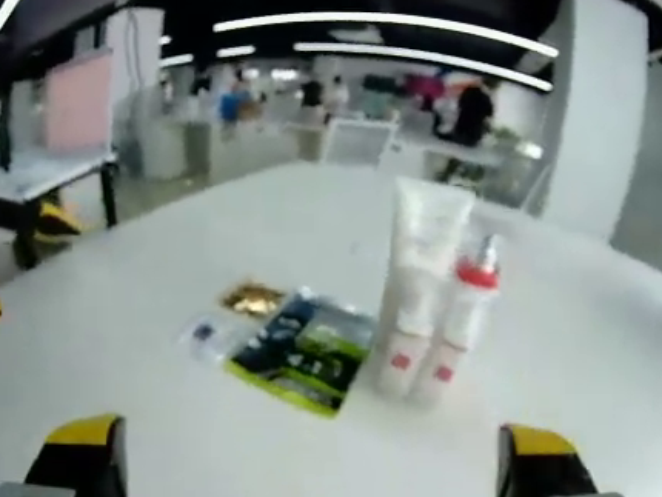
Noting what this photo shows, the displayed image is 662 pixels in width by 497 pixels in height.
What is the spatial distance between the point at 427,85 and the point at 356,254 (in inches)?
196.33

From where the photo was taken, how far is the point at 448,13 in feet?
12.109

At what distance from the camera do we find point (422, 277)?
0.245 m

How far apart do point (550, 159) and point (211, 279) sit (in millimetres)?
2885

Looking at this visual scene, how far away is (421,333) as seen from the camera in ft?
0.774

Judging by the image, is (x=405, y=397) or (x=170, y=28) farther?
(x=170, y=28)

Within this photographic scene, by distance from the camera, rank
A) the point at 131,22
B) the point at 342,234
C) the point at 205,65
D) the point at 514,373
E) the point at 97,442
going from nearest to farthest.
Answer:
the point at 97,442 → the point at 514,373 → the point at 342,234 → the point at 131,22 → the point at 205,65

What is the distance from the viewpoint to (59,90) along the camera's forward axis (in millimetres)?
535

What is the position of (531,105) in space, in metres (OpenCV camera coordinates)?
(3.476, -2.527, 4.489)

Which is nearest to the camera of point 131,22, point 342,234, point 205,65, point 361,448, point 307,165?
point 361,448

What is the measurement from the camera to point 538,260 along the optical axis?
60.8 cm

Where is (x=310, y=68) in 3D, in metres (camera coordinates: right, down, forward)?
(-0.286, -2.882, 4.648)

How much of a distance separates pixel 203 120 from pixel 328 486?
10.888 feet

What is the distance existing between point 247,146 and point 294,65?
2.840 m

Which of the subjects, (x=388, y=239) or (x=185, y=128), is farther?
(x=185, y=128)

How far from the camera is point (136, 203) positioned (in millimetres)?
2517

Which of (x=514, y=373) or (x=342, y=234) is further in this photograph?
(x=342, y=234)

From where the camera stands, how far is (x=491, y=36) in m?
3.793

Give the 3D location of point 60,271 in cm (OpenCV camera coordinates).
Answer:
(-43.6, 2.7, 39.7)

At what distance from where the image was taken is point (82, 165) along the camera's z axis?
500 mm

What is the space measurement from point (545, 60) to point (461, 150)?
3.577 m

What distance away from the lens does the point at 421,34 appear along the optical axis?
427.6 centimetres

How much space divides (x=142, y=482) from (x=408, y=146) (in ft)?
7.860
